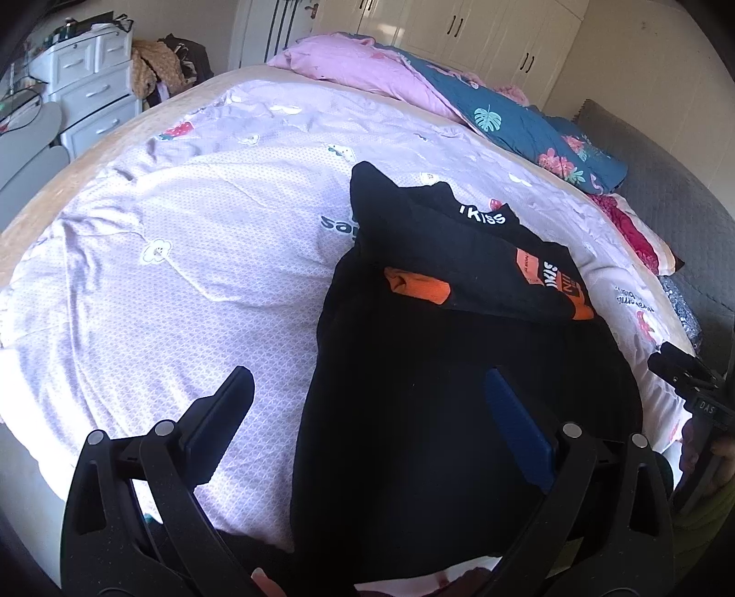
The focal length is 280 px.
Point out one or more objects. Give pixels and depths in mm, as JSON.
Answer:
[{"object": "lilac printed sheet", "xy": [193, 257], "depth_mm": 215}]

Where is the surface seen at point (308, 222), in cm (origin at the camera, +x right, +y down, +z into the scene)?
(-6.1, -7.2, 28.3)

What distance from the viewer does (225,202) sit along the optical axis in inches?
10.59

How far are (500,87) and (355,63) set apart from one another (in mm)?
909

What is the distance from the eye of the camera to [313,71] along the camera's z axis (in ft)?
2.96

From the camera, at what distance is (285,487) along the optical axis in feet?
0.44

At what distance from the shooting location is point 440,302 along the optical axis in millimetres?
255

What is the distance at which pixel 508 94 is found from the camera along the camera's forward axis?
1114mm

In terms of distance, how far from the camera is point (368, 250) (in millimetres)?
254

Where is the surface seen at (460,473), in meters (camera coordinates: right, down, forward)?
(0.063, 0.122, 0.154)

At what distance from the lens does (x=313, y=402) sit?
0.15m

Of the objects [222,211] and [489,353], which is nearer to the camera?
[489,353]

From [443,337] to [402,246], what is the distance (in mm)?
98

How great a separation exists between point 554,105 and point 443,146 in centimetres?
269.4

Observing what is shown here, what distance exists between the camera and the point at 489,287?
280 millimetres

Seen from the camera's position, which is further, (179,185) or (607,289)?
(607,289)

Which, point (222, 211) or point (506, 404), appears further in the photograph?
point (222, 211)

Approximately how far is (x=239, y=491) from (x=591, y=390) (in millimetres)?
344
